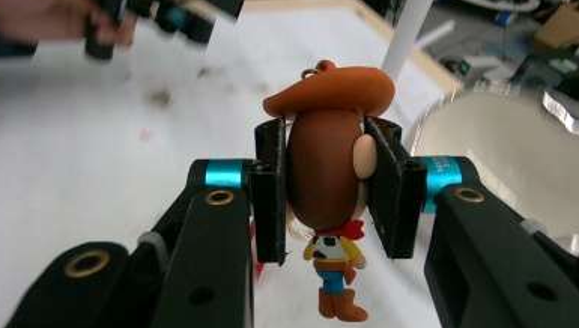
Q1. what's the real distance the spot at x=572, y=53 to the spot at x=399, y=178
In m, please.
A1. approx. 1.693 m

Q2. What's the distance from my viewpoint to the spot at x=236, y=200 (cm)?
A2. approx. 7.3 cm

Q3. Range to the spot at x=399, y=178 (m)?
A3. approx. 0.083 m

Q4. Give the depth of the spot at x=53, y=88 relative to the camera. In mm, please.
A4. approx. 327 mm

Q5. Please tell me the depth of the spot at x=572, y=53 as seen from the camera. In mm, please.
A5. approx. 1276 mm

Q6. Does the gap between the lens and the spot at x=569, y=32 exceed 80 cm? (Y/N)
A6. Y

